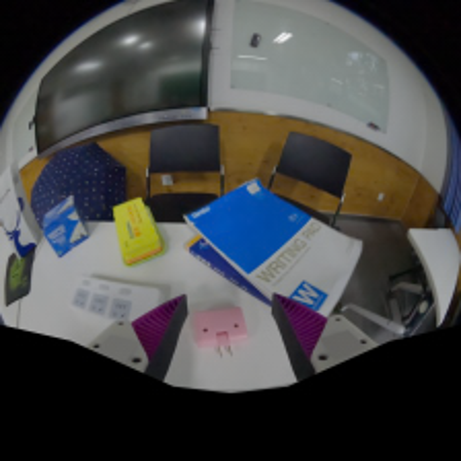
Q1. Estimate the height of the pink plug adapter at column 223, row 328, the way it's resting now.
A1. About 0.9 inches.

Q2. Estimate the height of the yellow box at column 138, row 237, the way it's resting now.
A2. About 1.7 inches.

